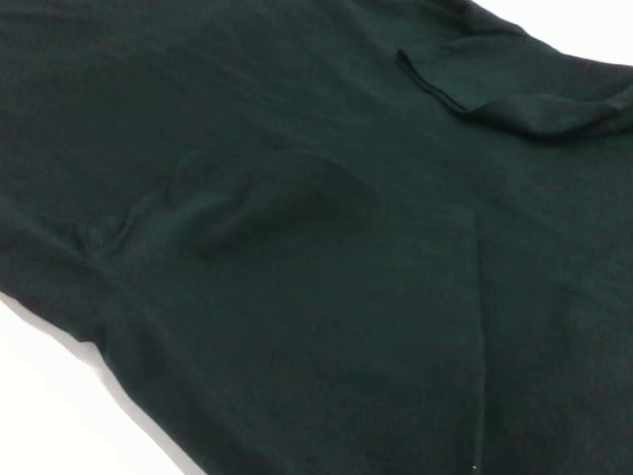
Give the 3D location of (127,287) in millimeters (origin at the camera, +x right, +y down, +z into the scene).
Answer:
(-82, 22, 302)

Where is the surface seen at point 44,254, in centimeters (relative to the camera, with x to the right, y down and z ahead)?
(-12.5, 0.8, 31.8)

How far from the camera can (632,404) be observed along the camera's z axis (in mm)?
276

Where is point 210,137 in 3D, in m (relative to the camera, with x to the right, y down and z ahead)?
(-0.064, -0.060, 0.414)

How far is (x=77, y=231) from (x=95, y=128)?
4.05 inches

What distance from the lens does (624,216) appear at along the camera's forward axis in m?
0.379

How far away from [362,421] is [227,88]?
276mm

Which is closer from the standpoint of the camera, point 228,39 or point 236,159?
point 236,159

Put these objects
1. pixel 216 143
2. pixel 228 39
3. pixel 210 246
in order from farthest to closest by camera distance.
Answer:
pixel 228 39, pixel 216 143, pixel 210 246

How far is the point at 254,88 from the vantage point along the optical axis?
470mm

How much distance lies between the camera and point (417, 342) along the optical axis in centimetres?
29.2

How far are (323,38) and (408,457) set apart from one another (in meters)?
0.371

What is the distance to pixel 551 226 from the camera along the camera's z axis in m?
0.368

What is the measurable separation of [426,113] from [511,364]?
21.4 cm

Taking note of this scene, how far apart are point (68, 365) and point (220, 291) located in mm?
71

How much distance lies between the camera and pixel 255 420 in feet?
0.843

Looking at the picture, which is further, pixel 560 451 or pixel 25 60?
pixel 25 60

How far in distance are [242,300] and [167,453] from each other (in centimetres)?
8.0

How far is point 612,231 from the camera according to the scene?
36.8 cm

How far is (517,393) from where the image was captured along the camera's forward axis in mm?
276

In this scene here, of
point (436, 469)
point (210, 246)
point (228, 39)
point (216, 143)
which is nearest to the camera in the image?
point (436, 469)

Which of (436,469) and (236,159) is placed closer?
(436,469)

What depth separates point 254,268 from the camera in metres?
0.323
